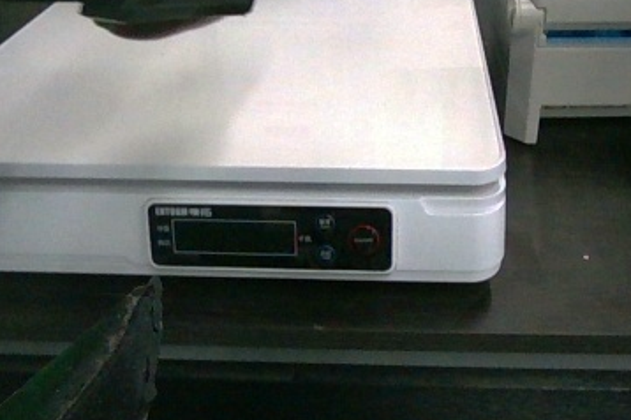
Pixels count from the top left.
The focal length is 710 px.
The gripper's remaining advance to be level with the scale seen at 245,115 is 0.294 m.
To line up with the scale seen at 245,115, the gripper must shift left.
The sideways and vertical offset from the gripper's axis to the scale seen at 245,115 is 0.091 m to the left and 0.125 m down.
